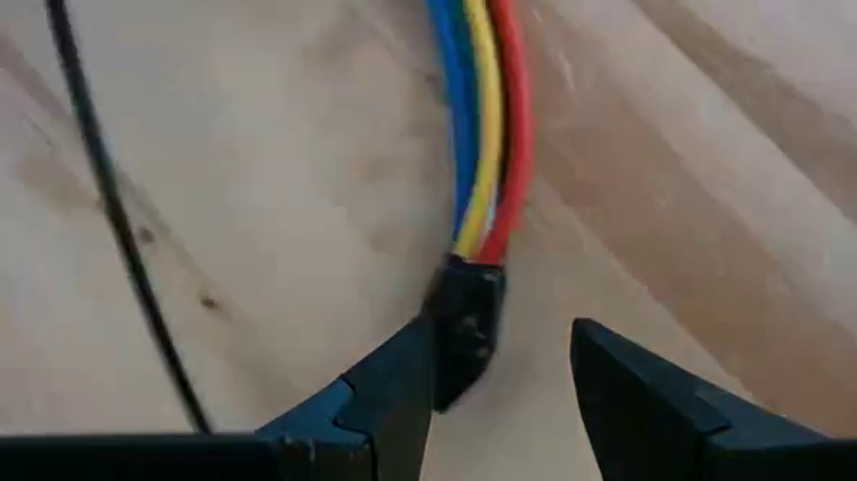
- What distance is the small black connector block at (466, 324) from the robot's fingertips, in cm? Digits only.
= 1.1
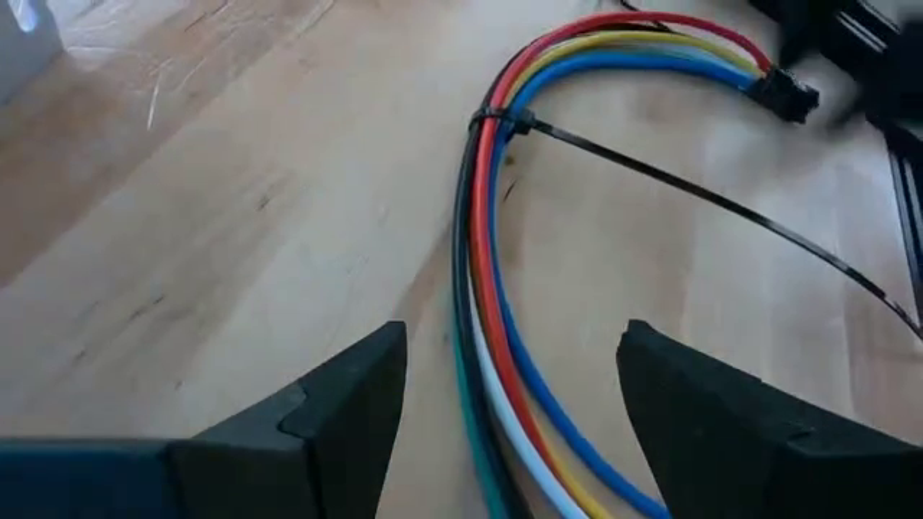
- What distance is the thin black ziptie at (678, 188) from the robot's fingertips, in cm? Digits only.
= 14.6
